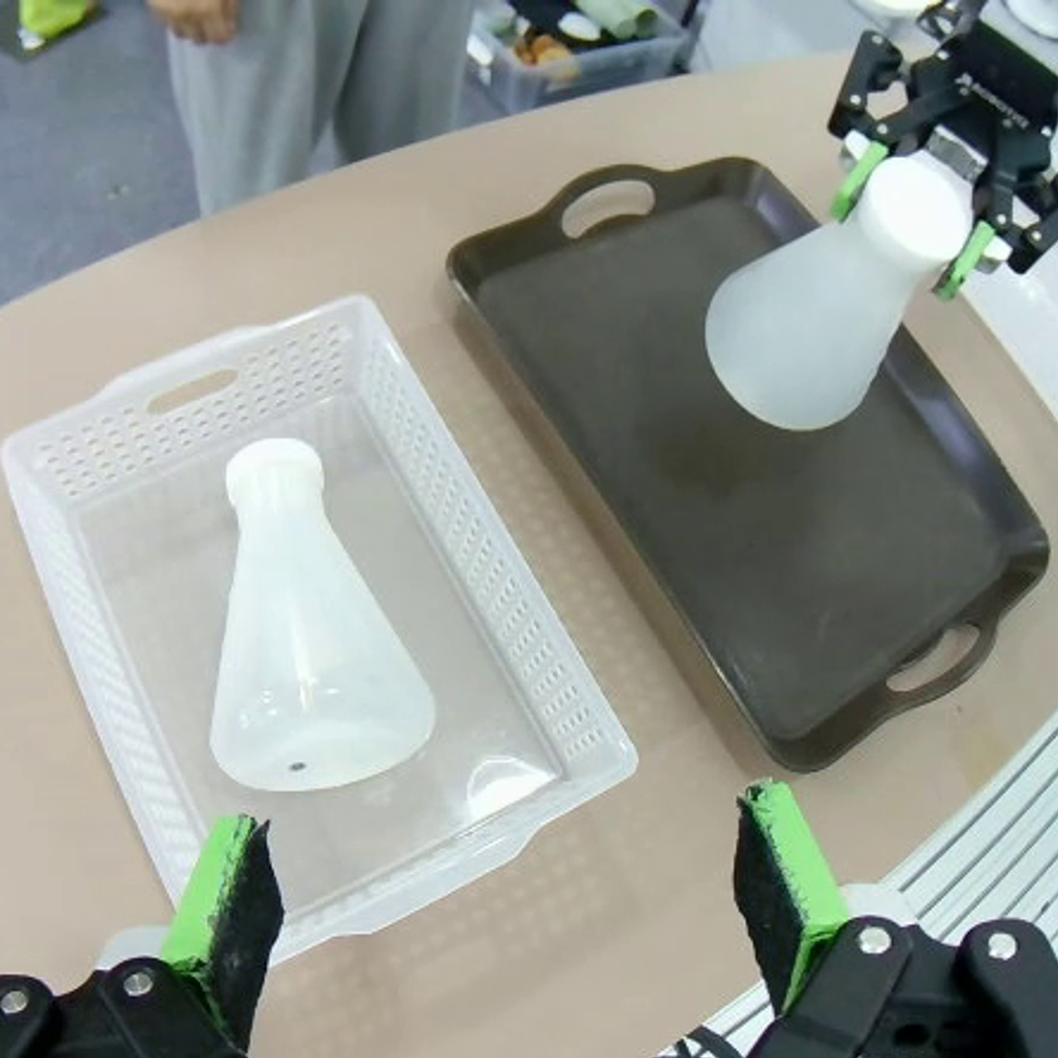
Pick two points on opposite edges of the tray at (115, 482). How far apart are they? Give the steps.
Physical size ~ 21.1 cm
Edge pixels: (102, 733), (499, 521)
Size in the image = sqrt((499 - 102)**2 + (733 - 521)**2) = 450 px
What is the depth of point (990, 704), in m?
0.496
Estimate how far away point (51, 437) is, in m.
0.406
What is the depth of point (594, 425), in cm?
52.2
